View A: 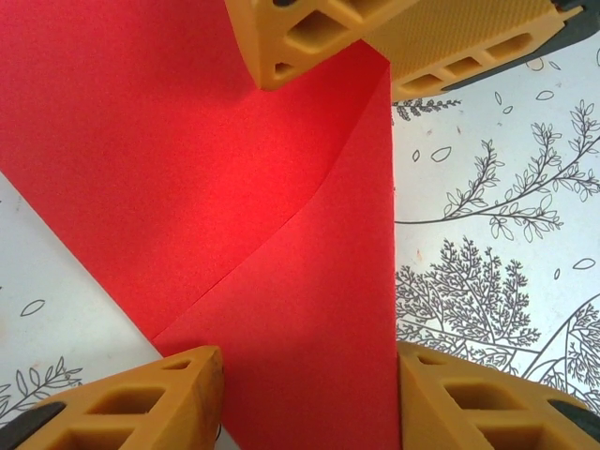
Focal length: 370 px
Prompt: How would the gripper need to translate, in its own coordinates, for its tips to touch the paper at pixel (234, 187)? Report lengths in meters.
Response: 0.020 m left, then 0.036 m up, then 0.030 m forward

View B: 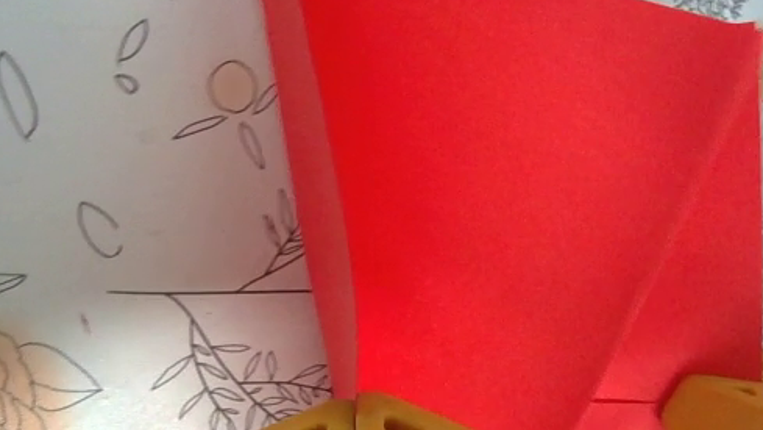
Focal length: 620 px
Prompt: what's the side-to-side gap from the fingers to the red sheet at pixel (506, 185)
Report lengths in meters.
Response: 0.030 m right

